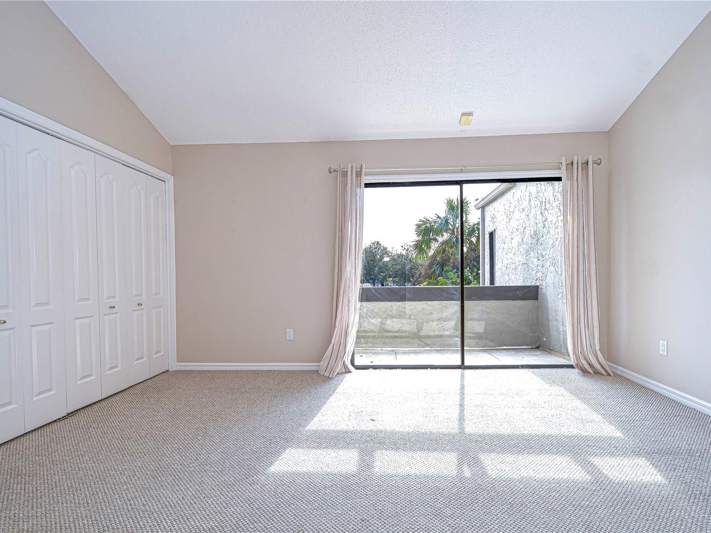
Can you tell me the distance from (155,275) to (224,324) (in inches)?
32.4

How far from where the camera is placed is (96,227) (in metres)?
3.05

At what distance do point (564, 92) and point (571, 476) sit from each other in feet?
9.84

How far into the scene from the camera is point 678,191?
2777 millimetres

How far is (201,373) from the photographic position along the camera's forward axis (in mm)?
3909

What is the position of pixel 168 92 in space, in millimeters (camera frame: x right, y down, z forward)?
(-1633, -1529, 3348)

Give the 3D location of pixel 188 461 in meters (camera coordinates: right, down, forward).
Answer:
(-0.92, 1.08, 2.10)

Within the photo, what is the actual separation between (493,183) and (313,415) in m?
2.87

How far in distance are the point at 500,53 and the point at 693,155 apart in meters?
1.61

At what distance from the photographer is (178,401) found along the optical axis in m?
3.08

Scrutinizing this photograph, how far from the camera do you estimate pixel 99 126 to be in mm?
3090

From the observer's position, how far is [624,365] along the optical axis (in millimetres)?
3468

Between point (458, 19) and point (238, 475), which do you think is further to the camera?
point (458, 19)

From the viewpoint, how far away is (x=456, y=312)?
12.8 ft

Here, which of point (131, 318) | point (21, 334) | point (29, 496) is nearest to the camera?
point (29, 496)

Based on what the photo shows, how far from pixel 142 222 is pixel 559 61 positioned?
3873 millimetres

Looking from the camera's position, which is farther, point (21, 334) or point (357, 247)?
point (357, 247)

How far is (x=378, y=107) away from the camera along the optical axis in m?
3.44

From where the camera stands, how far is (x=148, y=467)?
6.74 ft

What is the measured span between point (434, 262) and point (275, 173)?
192 cm

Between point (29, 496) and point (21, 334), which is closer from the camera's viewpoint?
point (29, 496)

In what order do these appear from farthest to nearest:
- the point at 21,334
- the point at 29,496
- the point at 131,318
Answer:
the point at 131,318 > the point at 21,334 > the point at 29,496

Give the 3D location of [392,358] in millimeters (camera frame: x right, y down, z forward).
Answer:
(404, 983, 3990)
